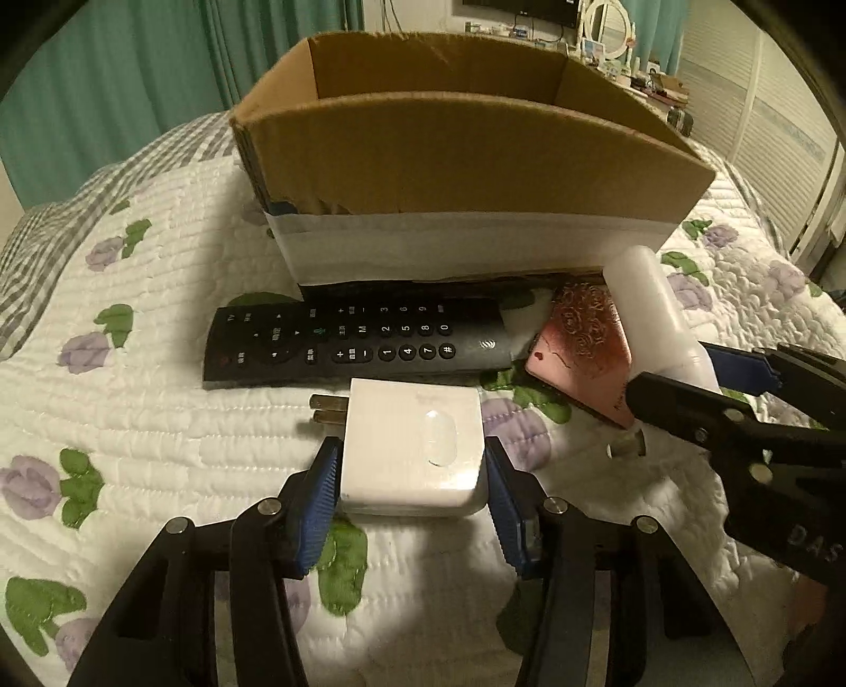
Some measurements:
Which way would a fan aimed from the pink card at pixel (580, 354) at the white plug-in charger push the air, left or right as seen by the camera? Answer: Left
If the camera were level and pointing due south, would the white cylinder at pixel (665, 346) be toward the east or west? Answer: West
Viewing this image upside down (turned, not mirrored), which side of the black remote is the pink card at pixel (580, 354) on, left or right? Answer: Left
If the white cylinder at pixel (665, 346) slid sideways at a constant speed, which way, left or right, would get it out of the photo sooner? Answer: Right
In the image, which direction should the black remote be nudged to increase its distance from the white plug-in charger, left or right? Answer: Left
